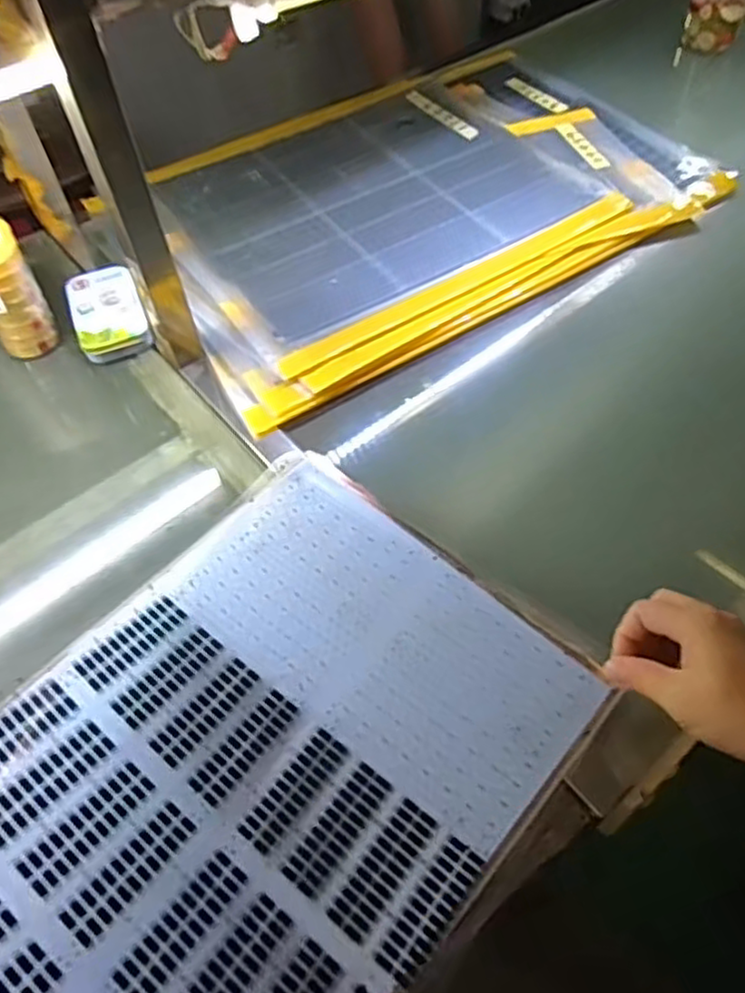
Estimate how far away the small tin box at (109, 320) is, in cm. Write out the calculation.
Edges: (94, 270), (121, 359)
Physical span ≈ 9.0 cm
Span in the image = √((121 − 94)² + (359 − 270)²) = 93 px
Focal length ≈ 710 px
Depth = focal length × physical span / span in the image = 710 × 9.0 / 93 = 68.7 cm
